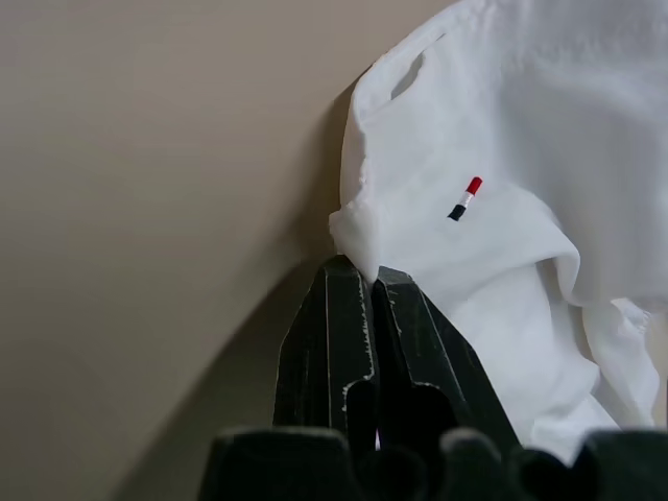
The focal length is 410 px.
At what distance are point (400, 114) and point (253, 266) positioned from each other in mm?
50

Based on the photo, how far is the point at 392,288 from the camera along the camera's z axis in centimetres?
7.5

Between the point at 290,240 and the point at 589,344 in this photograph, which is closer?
the point at 290,240

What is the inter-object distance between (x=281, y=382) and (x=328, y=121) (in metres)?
0.068

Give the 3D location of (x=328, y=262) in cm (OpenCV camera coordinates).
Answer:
(0.0, 0.3, 8.1)

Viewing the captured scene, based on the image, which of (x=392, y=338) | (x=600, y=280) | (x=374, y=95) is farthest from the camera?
(x=600, y=280)

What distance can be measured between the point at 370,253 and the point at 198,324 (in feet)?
0.130

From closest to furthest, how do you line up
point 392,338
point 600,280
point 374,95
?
point 392,338
point 374,95
point 600,280

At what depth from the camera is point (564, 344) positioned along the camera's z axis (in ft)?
0.511

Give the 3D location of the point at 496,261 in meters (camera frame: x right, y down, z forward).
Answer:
(0.048, 0.003, 0.119)

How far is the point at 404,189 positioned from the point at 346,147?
2.1 cm

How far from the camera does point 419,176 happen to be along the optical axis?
10.7cm

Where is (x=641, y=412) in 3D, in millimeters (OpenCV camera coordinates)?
(137, 72, 182)

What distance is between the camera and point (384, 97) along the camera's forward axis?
0.098 metres

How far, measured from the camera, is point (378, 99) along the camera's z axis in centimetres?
9.7

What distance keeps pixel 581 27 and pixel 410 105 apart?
0.058 m

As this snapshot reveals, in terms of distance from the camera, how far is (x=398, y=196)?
4.00 inches

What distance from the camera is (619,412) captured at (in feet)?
0.597

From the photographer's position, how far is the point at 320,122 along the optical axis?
0.340ft

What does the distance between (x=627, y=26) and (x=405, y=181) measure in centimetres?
7.6

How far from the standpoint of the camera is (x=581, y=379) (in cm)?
16.4

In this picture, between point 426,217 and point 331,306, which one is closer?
point 331,306

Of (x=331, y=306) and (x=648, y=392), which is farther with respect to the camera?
(x=648, y=392)
